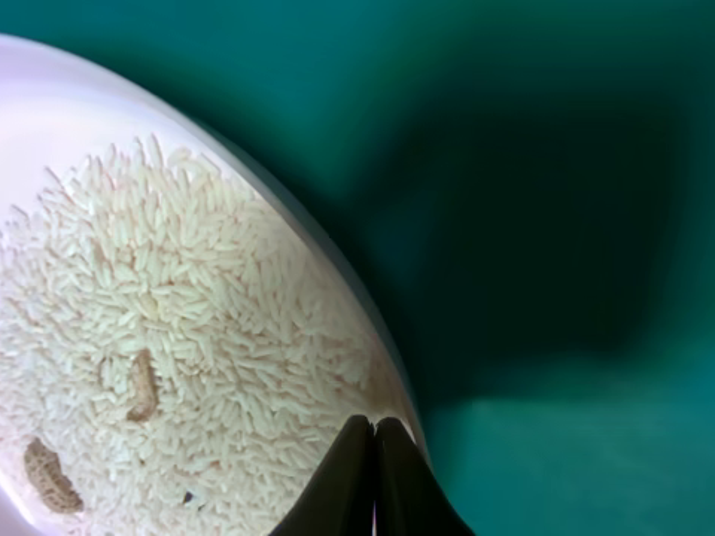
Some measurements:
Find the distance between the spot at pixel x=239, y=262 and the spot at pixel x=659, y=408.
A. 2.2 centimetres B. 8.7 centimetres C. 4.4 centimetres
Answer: B.
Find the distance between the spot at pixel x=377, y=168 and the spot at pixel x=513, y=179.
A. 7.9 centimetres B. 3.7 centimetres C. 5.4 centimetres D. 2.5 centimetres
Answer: D.
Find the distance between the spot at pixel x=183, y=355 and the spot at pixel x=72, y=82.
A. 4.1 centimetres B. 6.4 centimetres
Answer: B.
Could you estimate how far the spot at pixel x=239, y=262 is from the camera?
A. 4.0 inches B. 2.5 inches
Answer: A.
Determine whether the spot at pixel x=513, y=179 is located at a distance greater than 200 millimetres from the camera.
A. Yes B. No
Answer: B.
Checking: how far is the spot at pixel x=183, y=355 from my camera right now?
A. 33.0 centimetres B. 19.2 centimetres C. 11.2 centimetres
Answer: C.
